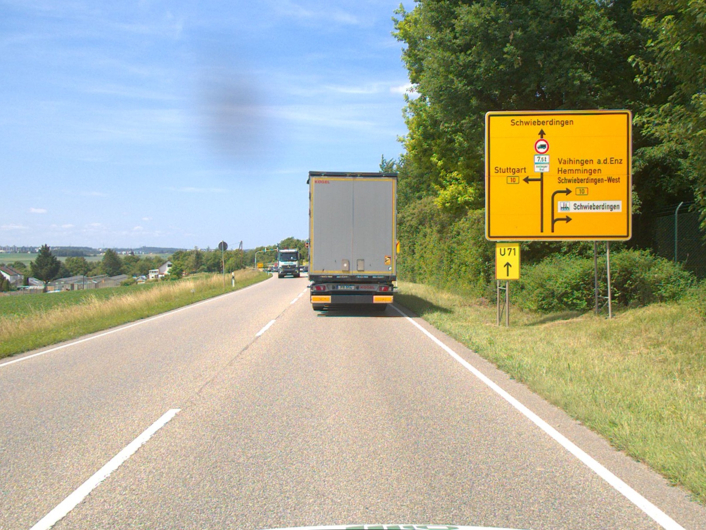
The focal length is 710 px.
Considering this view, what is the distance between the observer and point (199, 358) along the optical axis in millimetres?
11719

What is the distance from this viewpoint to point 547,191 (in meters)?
17.4

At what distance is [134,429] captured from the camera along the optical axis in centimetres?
665

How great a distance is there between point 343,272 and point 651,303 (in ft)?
26.3

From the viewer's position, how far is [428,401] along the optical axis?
807 centimetres

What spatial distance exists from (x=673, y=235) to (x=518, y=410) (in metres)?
20.5

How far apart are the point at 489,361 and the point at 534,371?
198 cm

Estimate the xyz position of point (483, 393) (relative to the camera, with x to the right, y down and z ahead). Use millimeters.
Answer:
(1572, 1467, 8555)

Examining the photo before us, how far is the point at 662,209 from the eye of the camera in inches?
988

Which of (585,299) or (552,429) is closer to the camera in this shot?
(552,429)

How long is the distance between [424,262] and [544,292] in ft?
76.4

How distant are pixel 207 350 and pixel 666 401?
25.8 feet

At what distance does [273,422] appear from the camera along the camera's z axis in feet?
22.6

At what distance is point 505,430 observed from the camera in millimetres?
6620

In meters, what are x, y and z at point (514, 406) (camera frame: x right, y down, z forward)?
(1.78, 1.49, 7.84)

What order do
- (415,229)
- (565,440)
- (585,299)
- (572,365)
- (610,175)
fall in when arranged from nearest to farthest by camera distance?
1. (565,440)
2. (572,365)
3. (610,175)
4. (585,299)
5. (415,229)

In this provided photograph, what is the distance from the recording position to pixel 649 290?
1794 centimetres

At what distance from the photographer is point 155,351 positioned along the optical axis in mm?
12999

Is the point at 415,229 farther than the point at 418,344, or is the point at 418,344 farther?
the point at 415,229

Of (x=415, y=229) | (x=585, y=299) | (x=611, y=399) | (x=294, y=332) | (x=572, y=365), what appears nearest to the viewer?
(x=611, y=399)

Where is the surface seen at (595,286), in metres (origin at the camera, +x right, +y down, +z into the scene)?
(6.59, 0.57, 19.30)

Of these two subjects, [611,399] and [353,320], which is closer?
[611,399]

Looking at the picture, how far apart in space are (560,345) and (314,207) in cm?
872
